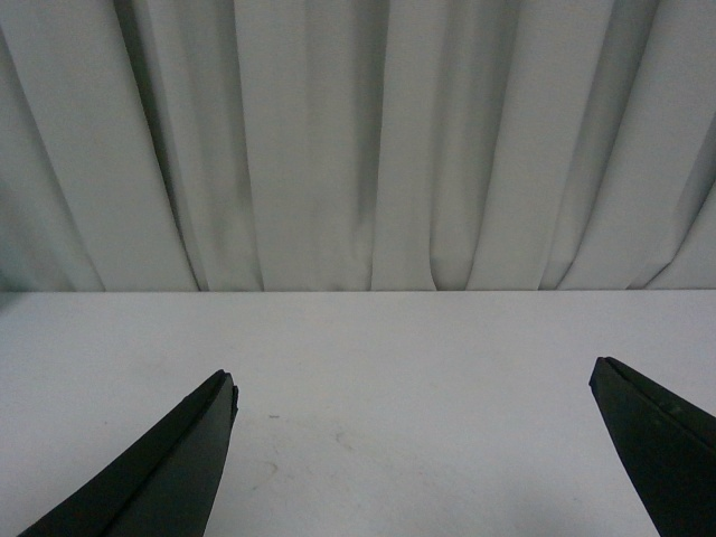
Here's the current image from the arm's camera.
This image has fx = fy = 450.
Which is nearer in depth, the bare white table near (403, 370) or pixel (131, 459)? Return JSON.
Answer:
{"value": "pixel (131, 459)"}
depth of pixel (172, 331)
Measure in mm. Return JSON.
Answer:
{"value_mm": 533}
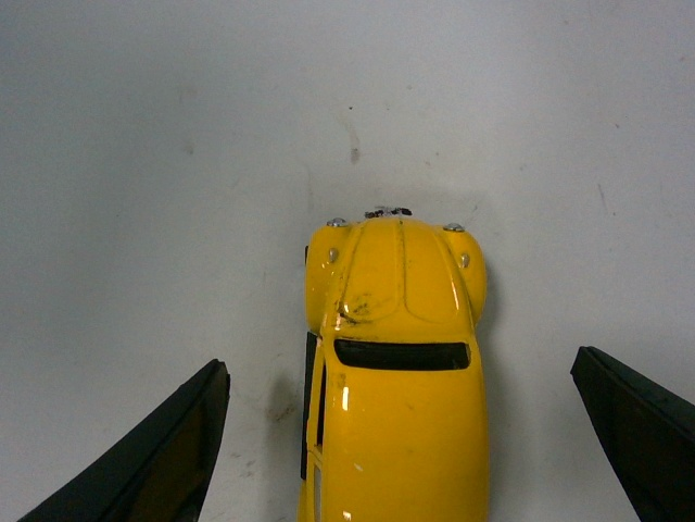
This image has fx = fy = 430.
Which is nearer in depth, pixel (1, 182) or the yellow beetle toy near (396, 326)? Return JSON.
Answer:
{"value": "yellow beetle toy near (396, 326)"}
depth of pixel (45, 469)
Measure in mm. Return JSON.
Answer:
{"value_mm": 116}
